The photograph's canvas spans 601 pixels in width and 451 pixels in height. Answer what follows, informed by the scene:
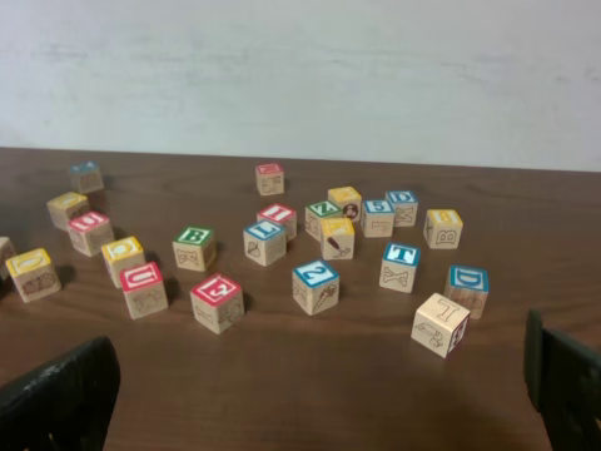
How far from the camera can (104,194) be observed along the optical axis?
1.719 feet

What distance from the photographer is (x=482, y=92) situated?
0.547m

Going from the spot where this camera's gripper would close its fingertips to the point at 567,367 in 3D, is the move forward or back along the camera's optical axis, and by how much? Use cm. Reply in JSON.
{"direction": "back", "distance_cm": 1.7}

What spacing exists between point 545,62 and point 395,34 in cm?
20.3

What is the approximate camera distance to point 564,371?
0.261ft

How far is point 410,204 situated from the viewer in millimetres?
447

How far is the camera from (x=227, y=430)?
25.6 centimetres

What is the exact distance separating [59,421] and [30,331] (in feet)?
1.016

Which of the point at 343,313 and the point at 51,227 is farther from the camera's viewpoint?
the point at 51,227

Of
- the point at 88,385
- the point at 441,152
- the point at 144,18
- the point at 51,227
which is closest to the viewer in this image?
the point at 88,385

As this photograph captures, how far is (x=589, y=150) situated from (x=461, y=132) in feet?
0.630

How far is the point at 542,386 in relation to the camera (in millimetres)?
88

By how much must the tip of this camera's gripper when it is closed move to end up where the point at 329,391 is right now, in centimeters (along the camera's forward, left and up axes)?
(18.3, -1.7, -7.9)

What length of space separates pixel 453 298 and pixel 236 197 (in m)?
0.296

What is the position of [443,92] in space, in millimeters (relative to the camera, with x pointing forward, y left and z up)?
(553, -199, 185)

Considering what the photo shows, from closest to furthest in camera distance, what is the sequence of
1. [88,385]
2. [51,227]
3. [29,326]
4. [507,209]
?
1. [88,385]
2. [29,326]
3. [51,227]
4. [507,209]

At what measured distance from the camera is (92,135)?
0.639 m

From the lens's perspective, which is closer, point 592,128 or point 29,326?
point 29,326

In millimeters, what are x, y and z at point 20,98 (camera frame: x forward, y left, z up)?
(618, 417, 190)

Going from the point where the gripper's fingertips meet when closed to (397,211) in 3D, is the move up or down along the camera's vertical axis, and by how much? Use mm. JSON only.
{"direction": "up", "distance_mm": 50}

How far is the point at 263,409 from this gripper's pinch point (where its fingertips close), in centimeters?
19.6

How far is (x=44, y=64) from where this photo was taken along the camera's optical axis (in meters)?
0.588

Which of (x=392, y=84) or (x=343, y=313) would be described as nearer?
(x=343, y=313)

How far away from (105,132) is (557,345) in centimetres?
67.5

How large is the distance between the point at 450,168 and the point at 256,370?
0.438 m

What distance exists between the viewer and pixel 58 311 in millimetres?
346

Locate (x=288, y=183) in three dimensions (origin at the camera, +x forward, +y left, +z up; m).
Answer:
(0.549, 0.015, 0.057)
